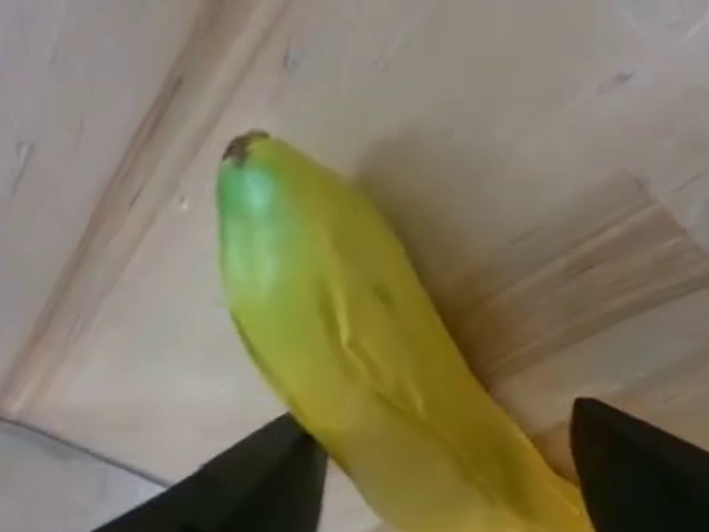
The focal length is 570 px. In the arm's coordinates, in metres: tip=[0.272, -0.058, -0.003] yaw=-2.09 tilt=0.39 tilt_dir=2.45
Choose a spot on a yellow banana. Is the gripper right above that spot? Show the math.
Yellow banana: pixel (363, 366)
Where the gripper would land: (454, 419)
Offset right in the image ~ -0.015 m
Offset up in the image ~ 0.025 m
Image right, in the arm's axes = (cos(yaw), sin(yaw)) = (cos(-2.09), sin(-2.09)) = (-0.496, -0.868)
Image up, in the arm's axes = (-sin(yaw), cos(yaw)) = (0.868, -0.496)
Move = offset right * image right + offset up * image up = -0.015 * (-0.496, -0.868) + 0.025 * (0.868, -0.496) = (0.029, 0.001) m
New position = tip + move = (0.272, -0.058) + (0.029, 0.001) = (0.301, -0.057) m
Distance to move = sqrt(0.029**2 + 0.001**2) = 0.029 m
Lined up (within 0.02 m)? 0.029 >= 0.02, so no
